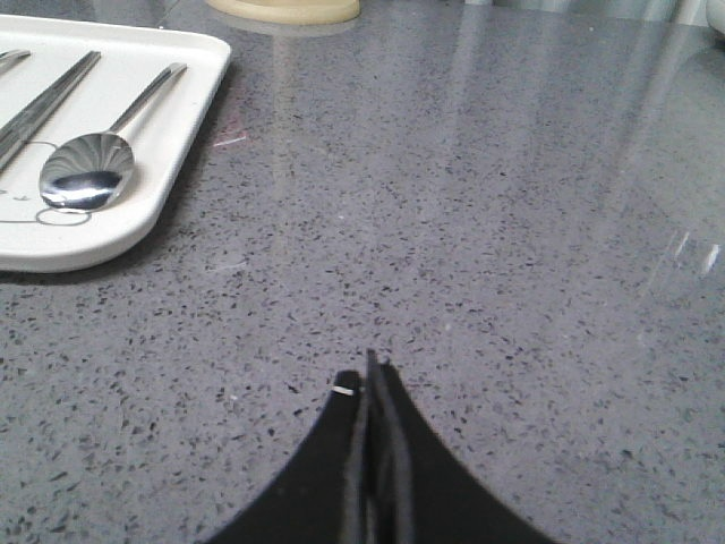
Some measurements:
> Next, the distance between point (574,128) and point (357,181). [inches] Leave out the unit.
6.7
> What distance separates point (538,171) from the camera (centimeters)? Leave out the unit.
30.9
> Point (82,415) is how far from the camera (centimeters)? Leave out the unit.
15.6
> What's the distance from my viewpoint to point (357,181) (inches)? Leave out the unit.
11.0
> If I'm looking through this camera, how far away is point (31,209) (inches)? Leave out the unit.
9.1
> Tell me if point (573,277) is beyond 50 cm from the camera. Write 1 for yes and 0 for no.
0
